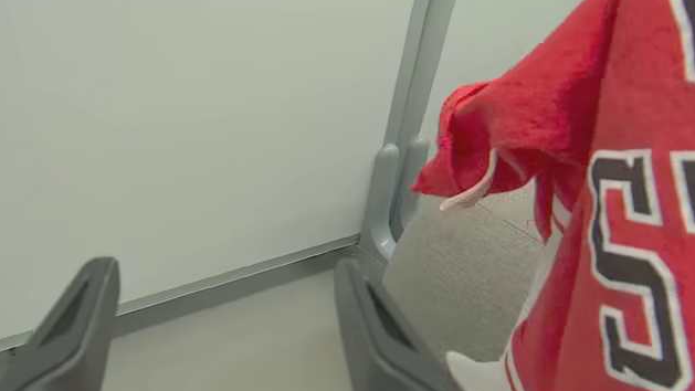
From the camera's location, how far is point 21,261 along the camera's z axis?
0.560m

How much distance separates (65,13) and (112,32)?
0.050 m

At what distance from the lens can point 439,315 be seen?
1.817 ft

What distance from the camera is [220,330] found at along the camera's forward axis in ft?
2.560

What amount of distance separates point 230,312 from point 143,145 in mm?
330

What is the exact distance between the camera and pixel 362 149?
2.781ft

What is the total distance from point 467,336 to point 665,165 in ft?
1.319

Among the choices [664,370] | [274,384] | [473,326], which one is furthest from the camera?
[274,384]

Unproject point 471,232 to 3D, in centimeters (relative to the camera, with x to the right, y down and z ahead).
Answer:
(11.2, 3.5, 54.1)

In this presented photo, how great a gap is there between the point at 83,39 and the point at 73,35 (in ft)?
0.034

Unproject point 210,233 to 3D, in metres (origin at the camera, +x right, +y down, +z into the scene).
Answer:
(-0.185, 0.051, 0.730)

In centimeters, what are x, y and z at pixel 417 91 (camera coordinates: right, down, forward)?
(9.9, -15.3, 85.9)

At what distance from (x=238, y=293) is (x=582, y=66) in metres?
0.752

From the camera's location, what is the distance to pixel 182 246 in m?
0.709

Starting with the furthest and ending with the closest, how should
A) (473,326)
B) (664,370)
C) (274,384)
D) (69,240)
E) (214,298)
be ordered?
(214,298) → (274,384) → (69,240) → (473,326) → (664,370)

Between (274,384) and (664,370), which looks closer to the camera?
(664,370)

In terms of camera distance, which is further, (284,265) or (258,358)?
(284,265)

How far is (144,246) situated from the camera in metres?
0.667

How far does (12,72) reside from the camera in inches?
18.60

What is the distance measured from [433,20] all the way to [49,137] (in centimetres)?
54.4

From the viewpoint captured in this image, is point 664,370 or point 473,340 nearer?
point 664,370

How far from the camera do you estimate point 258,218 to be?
0.776 metres

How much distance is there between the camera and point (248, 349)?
0.760 m
